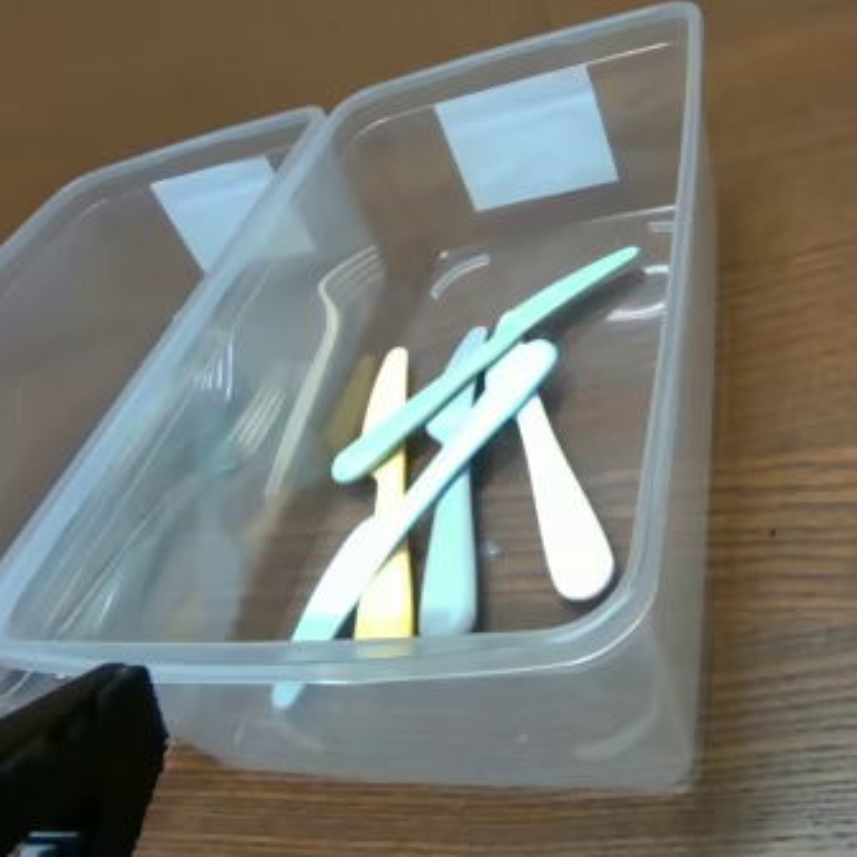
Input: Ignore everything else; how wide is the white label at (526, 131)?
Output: Around 8 cm across.
